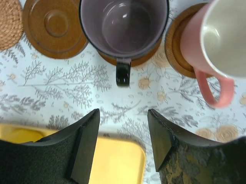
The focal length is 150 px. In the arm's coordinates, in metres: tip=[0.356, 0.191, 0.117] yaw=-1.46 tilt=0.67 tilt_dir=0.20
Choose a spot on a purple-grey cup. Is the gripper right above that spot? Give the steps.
Purple-grey cup: at (123, 23)
Where the gripper would land: (129, 91)
Offset right in the image: about -0.008 m
Offset up in the image: about 0.108 m
Image right, in the arm's axes = (cos(yaw), sin(yaw)) = (cos(-1.46), sin(-1.46)) = (0.111, -0.994)
Image up, in the arm's axes = (-sin(yaw), cos(yaw)) = (0.994, 0.111)
Move = offset right * image right + offset up * image up = -0.008 * (0.111, -0.994) + 0.108 * (0.994, 0.111) = (0.106, 0.020) m
New position = tip + move = (0.356, 0.191) + (0.106, 0.020) = (0.462, 0.211) m
Length of the move = sqrt(0.106^2 + 0.020^2) = 0.108 m
Lined up (within 0.02 m)? 0.108 >= 0.02, so no
